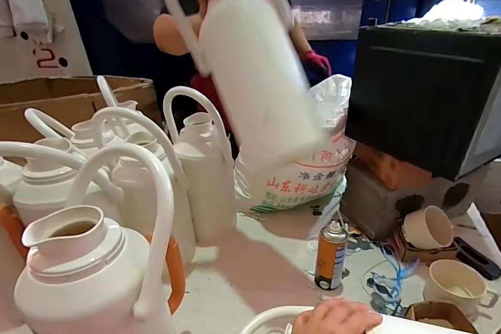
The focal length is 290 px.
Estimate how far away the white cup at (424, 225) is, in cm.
78.5
